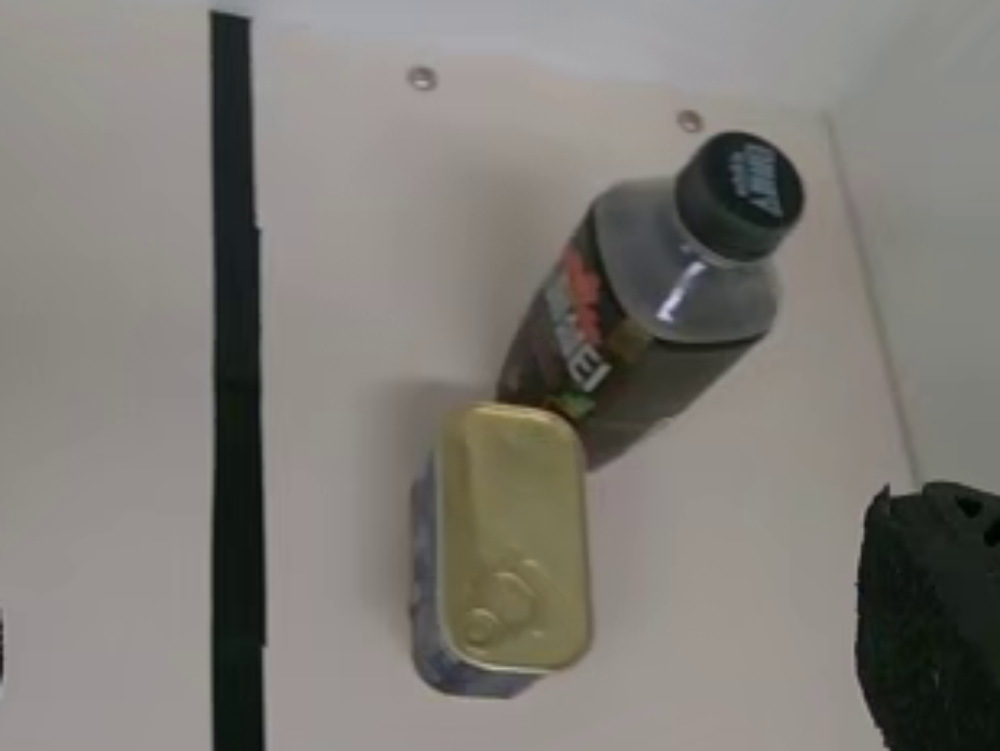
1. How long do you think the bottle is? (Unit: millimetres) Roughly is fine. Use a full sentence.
The estimated length of the bottle is 125 millimetres.
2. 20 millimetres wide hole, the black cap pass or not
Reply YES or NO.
NO
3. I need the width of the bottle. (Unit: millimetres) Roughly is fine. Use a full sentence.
The real-world width of the bottle is close to 71 millimetres.
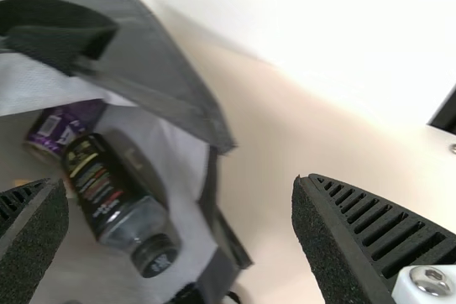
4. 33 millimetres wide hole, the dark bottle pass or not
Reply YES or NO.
NO
